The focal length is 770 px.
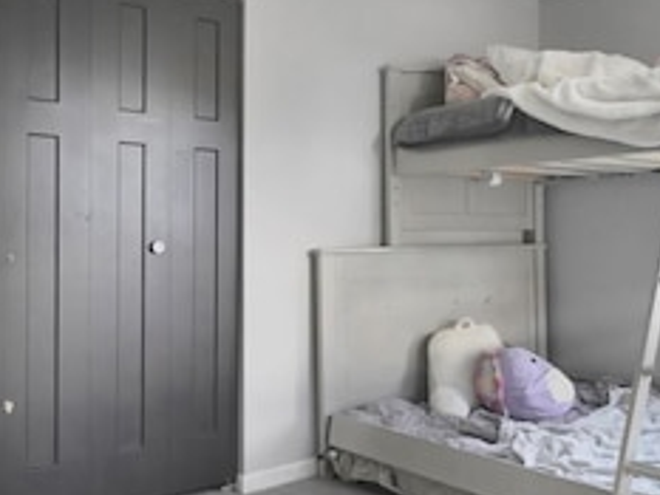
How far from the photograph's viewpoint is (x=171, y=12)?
320 centimetres

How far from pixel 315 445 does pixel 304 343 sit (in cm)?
46

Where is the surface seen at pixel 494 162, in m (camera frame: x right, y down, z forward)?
(0.71, -0.36, 3.20)

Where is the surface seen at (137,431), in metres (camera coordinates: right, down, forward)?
(-0.70, 0.70, 3.12)

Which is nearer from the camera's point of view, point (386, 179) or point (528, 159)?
point (528, 159)

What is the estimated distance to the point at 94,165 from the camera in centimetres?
304

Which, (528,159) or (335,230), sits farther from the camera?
(335,230)

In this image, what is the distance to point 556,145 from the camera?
9.59 feet

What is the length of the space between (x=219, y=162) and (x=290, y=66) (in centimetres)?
56

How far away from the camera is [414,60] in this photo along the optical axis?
3877mm

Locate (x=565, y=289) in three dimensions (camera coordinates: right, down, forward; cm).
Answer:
(133, 24, 414)

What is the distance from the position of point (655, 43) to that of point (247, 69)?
202 centimetres

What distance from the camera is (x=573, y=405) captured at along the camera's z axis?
10.8ft

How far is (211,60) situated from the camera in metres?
3.29

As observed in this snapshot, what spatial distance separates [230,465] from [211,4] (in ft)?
6.25

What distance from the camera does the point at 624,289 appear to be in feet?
12.5

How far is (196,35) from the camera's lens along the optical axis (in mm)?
3262

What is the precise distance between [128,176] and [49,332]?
0.63m

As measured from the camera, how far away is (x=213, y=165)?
3294 millimetres

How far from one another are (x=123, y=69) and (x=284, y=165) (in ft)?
2.45
